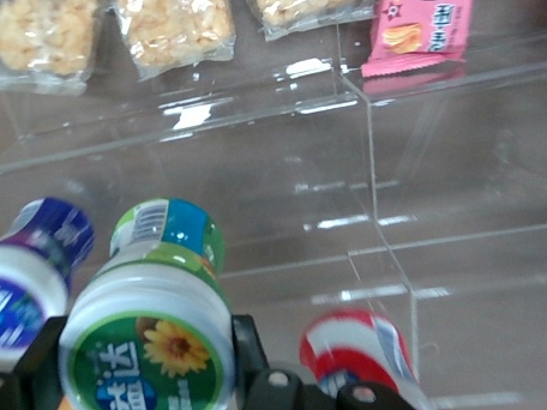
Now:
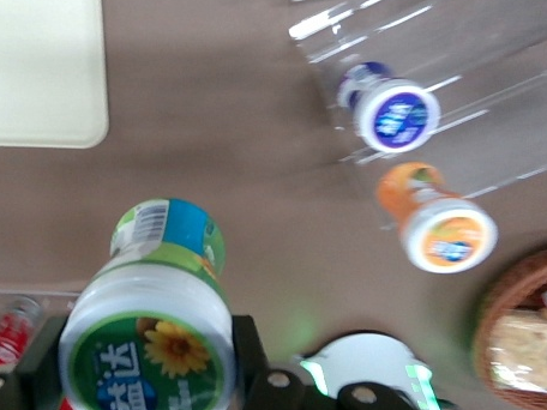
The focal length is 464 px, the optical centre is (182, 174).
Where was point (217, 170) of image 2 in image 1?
out of view
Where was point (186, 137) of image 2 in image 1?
out of view
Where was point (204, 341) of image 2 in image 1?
moved
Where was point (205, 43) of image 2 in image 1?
out of view
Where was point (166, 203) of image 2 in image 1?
moved
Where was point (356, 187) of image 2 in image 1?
hidden
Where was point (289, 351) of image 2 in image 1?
out of view
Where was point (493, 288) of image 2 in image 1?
out of view
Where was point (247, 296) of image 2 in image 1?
out of view
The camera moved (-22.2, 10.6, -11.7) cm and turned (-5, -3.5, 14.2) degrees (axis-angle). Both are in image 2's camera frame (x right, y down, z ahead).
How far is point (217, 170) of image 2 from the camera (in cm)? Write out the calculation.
Match in image 1: out of view, so can't triangulate
Estimated depth ≈ 56.4 cm
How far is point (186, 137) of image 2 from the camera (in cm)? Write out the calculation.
Match in image 1: out of view, so can't triangulate
Estimated depth ≈ 54.7 cm
